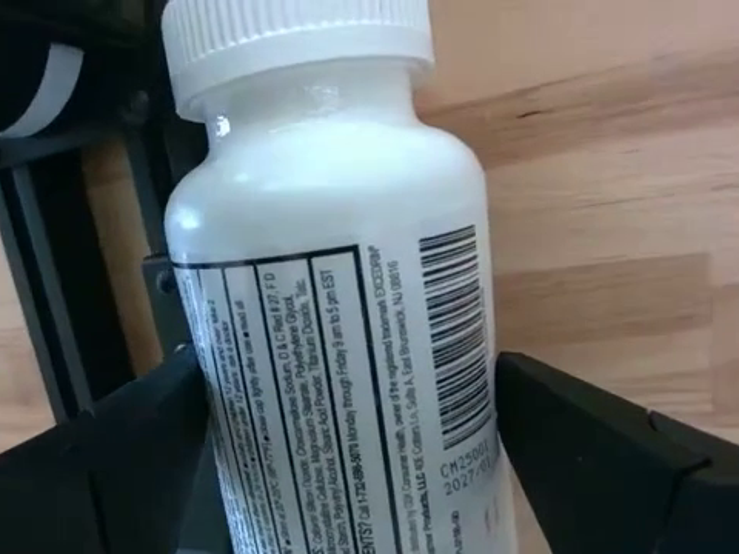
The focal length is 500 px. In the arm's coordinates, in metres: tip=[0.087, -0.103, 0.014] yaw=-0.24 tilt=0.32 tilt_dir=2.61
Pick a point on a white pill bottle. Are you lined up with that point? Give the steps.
White pill bottle: at (327, 293)
Going straight down, the gripper lands at: (353, 369)
Offset right in the image ≈ 0.002 m
Offset up in the image ≈ 0.025 m
Image right, in the arm's axes = (cos(yaw), sin(yaw)) = (cos(-0.24), sin(-0.24)) = (0.971, -0.238)
Image up, in the arm's axes = (-sin(yaw), cos(yaw)) = (0.238, 0.971)
Move = offset right × image right + offset up × image up = 0.002 × (0.971, -0.238) + 0.025 × (0.238, 0.971) = (0.008, 0.024) m
Target = tip + move = (0.087, -0.103) + (0.008, 0.024) = (0.095, -0.079) m
Distance to move = √(0.008² + 0.024²) = 0.025 m
Lined up (within 0.02 m)? 0.025 ≥ 0.02, so no
